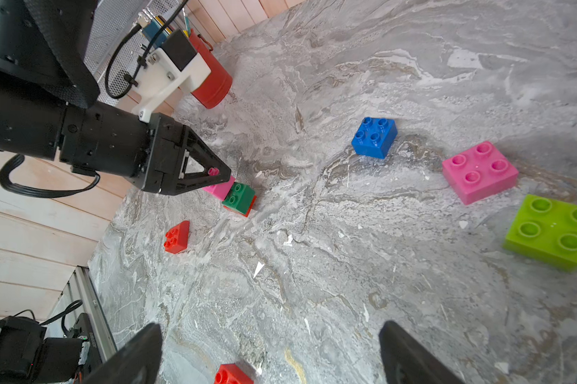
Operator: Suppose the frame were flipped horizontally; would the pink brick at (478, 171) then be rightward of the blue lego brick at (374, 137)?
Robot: No
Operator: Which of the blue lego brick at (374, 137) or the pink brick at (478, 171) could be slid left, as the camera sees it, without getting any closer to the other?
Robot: The blue lego brick
